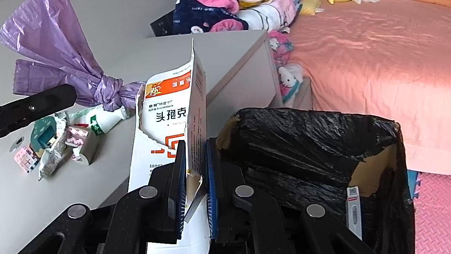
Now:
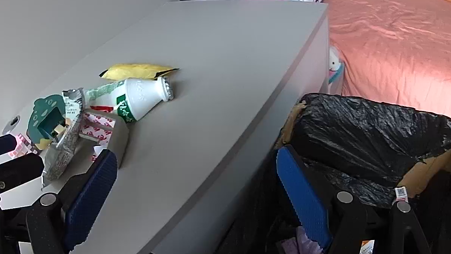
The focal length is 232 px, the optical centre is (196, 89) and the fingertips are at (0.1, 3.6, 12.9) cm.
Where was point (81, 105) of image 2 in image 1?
[66, 122]
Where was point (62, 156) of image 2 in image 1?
[53, 157]
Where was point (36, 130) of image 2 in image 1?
[36, 141]
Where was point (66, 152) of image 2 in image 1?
[56, 155]
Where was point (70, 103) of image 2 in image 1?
[59, 121]
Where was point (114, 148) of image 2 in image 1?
[84, 151]
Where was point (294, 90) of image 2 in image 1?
[228, 107]
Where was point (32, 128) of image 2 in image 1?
[33, 140]
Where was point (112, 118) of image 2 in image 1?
[86, 131]
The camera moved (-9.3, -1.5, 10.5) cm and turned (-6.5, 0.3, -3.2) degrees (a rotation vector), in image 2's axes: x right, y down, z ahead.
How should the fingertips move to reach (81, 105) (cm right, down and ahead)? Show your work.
In image 1: (66, 122)
Lens distortion: too large to triangulate
Depth ≈ 25.3 cm
Right of the camera ≈ -13.8 cm
Down from the camera ≈ 1.9 cm
Offset = (right, down, depth) - fingertips = (-13.8, 1.9, 25.3) - (0.1, 3.6, 12.9) = (-13.9, -1.7, 12.4) cm
Is that point where the fingertips would close? no
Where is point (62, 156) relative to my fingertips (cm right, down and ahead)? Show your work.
In image 1: (53, 157)
Lens distortion: too large to triangulate
Depth ≈ 23.7 cm
Right of the camera ≈ -16.2 cm
Down from the camera ≈ 8.0 cm
Offset = (right, down, depth) - fingertips = (-16.2, 8.0, 23.7) - (0.1, 3.6, 12.9) = (-16.3, 4.4, 10.8) cm
Is that point where the fingertips would close? no
